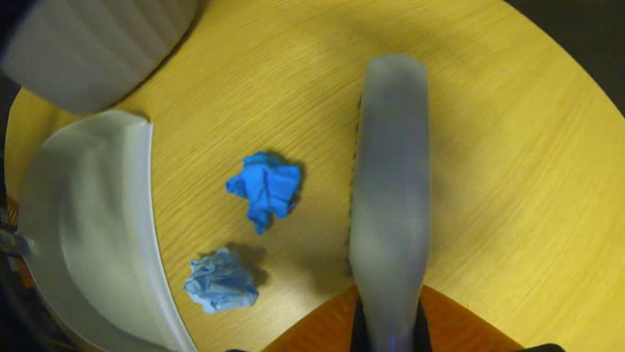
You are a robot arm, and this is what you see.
Nearer to camera: pixel (521, 76), or pixel (453, 331)? Answer in a sentence.

Of pixel (521, 76) and pixel (453, 331), the one in front from the camera's view is pixel (453, 331).

Ranking pixel (156, 176) and pixel (535, 185) by distance from the camera, which comes out farther? Answer in a sentence.

Ranking pixel (156, 176) and pixel (535, 185) by depth, the farther comes out as pixel (156, 176).

what is distance of pixel (443, 123) to the camera
Answer in a sentence.

Measured from the camera, pixel (443, 123) is 16 centimetres away.

Camera distance of pixel (271, 217)? Answer in a sentence.

The z-distance from the camera to pixel (271, 217) is 16 centimetres.

Camera distance of pixel (487, 253)? Answer in a sentence.

The depth of pixel (487, 253) is 14 centimetres.

